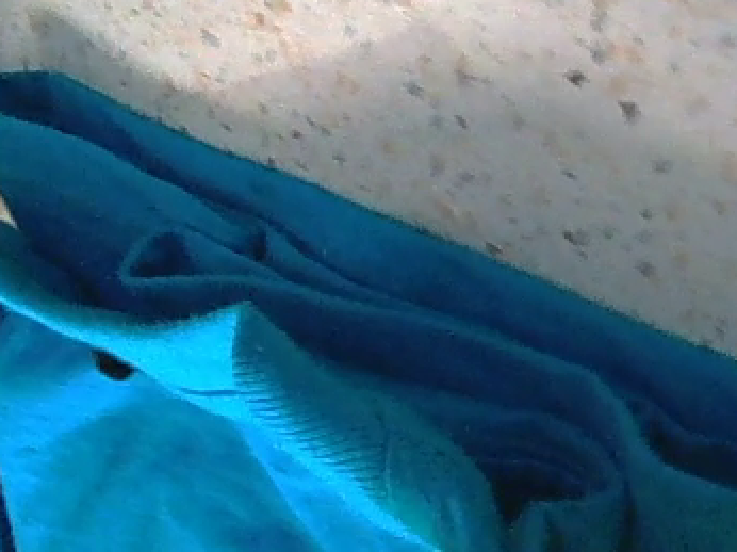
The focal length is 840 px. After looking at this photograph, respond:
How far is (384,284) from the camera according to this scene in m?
0.130

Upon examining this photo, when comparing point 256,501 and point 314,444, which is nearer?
point 314,444

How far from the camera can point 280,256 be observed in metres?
0.146

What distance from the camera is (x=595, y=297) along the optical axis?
10.5 cm

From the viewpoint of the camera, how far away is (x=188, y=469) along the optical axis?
0.169m

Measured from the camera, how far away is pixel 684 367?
9.4 cm

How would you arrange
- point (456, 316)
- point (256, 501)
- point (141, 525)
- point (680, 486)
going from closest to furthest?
point (680, 486), point (456, 316), point (256, 501), point (141, 525)

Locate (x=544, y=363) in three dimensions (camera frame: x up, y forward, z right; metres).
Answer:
(-0.011, 0.103, 0.022)

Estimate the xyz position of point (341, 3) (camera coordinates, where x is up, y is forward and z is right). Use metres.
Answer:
(0.041, 0.130, -0.004)

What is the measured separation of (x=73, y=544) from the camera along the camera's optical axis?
0.193m

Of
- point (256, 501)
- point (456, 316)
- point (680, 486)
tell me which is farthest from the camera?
point (256, 501)

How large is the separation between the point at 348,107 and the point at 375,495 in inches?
2.58

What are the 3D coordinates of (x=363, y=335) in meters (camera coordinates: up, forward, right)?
(-0.009, 0.124, 0.000)

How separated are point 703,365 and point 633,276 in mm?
14

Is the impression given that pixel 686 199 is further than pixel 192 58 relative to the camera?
No

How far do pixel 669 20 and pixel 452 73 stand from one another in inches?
1.36

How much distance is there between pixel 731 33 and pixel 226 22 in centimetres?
9.8

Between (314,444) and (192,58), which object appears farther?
(192,58)

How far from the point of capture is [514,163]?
4.34 inches

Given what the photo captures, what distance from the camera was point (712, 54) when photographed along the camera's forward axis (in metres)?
0.085

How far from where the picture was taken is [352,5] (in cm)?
12.8

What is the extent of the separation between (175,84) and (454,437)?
0.102 m
